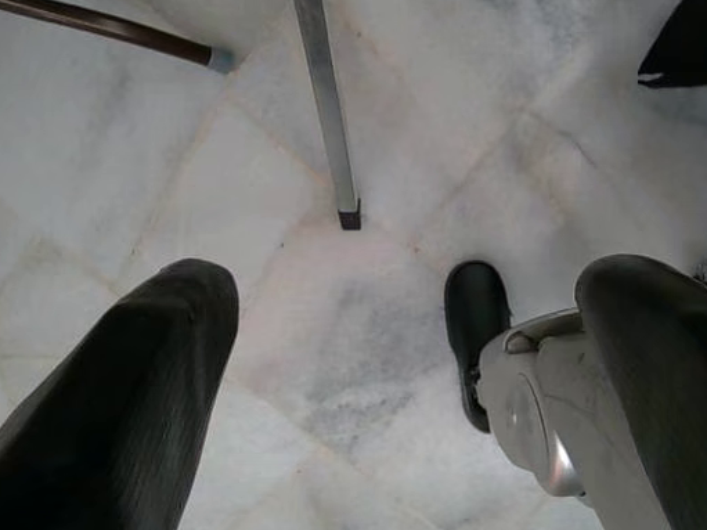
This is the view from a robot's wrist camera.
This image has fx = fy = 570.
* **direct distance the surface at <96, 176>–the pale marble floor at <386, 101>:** 35 cm.
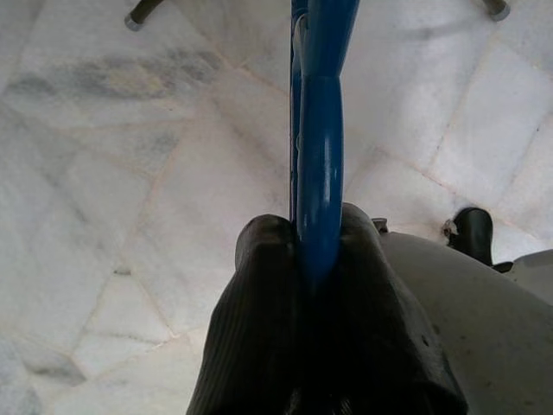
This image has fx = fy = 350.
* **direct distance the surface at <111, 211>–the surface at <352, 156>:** 45 cm.
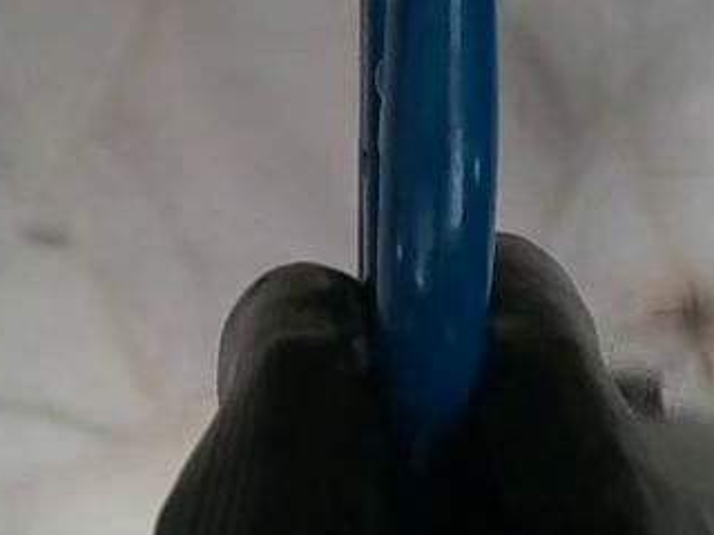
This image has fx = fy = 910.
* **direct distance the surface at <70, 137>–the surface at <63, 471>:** 24 cm.
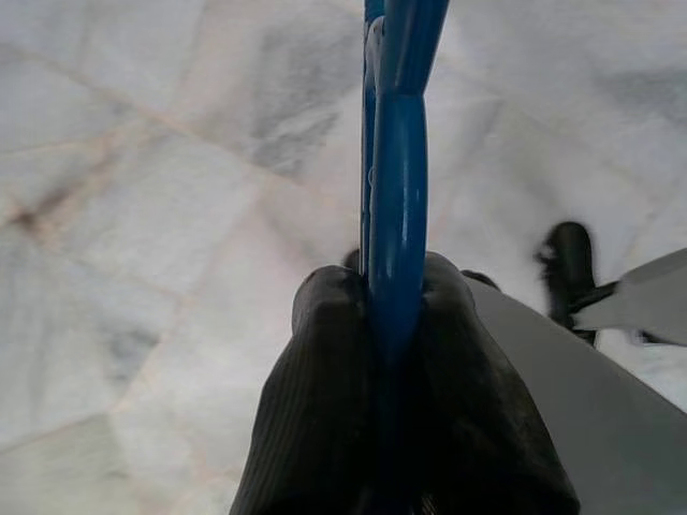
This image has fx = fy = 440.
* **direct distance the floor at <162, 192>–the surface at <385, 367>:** 63 cm.
